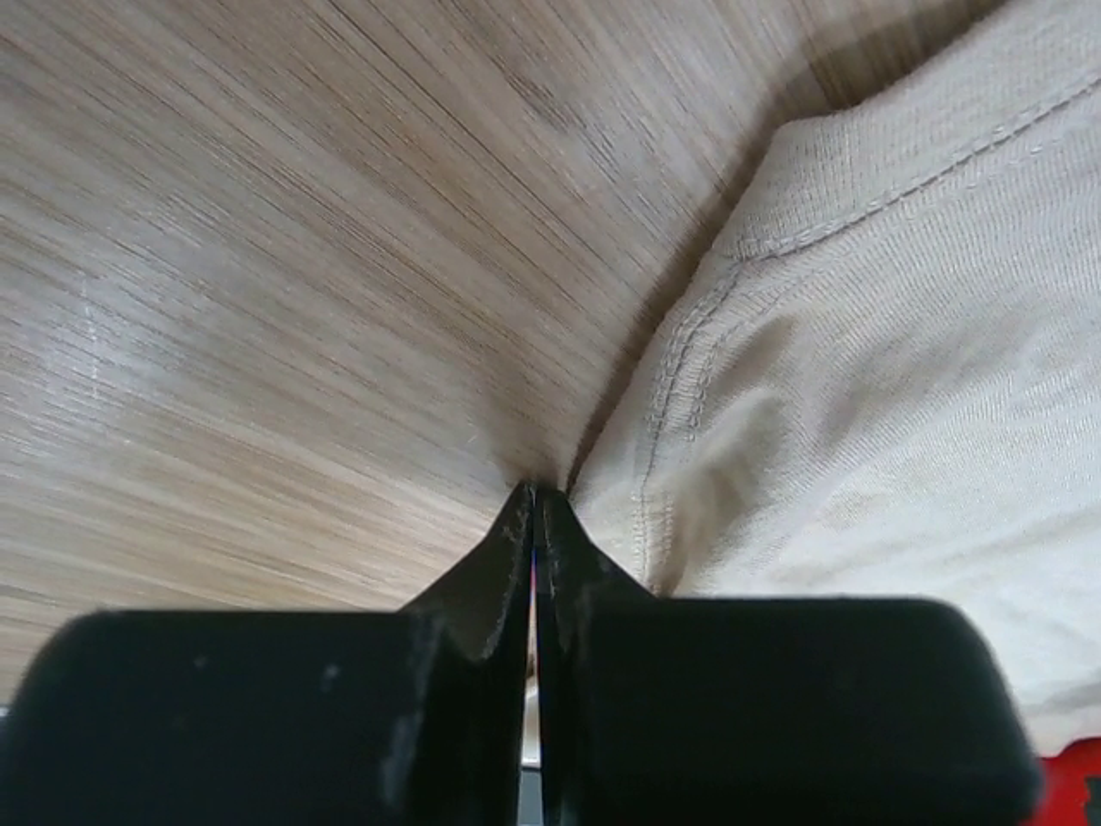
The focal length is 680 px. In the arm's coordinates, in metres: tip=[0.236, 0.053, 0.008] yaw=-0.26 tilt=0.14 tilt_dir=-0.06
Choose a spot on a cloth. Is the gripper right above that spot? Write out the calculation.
Cloth: at (857, 412)
Where the gripper would land: (536, 496)
Gap right in the picture: about 0.064 m
Gap up in the picture: about 0.025 m
Picture right, in the arm's axes = (cos(yaw), sin(yaw)) = (cos(-0.26), sin(-0.26)) = (0.966, -0.257)
Picture up, in the arm's axes = (-sin(yaw), cos(yaw)) = (0.257, 0.966)
Move = gap right * picture right + gap up * picture up = 0.064 * (0.966, -0.257) + 0.025 * (0.257, 0.966) = (0.068, 0.008) m
Target = tip + move = (0.236, 0.053) + (0.068, 0.008) = (0.304, 0.061) m
Distance to move = sqrt(0.068^2 + 0.008^2) = 0.068 m
Lined up (within 0.02 m)? 0.068 >= 0.02, so no
